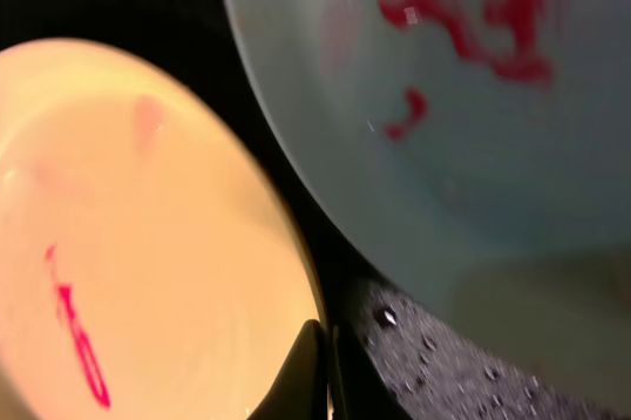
sideways and vertical correction to aim the gripper at the white plate at pixel 535,180 in meters?
Answer:
Lining up the fingers on the white plate at pixel 535,180 means moving them 0.049 metres right and 0.042 metres up.
How far ahead of your fingertips is the white plate at pixel 535,180, counting only the way the gripper faces in meters?
Answer:
The approach depth from the fingertips to the white plate at pixel 535,180 is about 0.008 metres.
